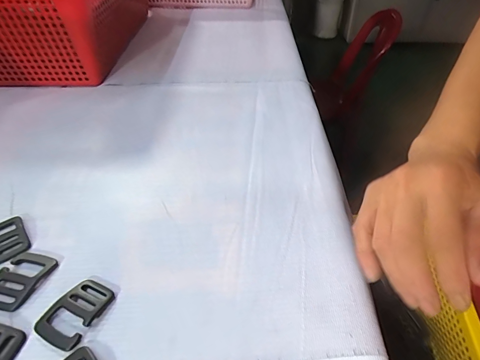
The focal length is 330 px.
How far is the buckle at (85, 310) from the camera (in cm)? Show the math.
Opposite edges: (98, 282), (49, 343)
True size: about 5.1 cm
Size in the image = sqrt((98 - 49)^2 + (343 - 282)^2) = 78 px
Distance from the camera = focal length * true size / size in the image = 330 * 5.1 / 78 = 21.6 cm
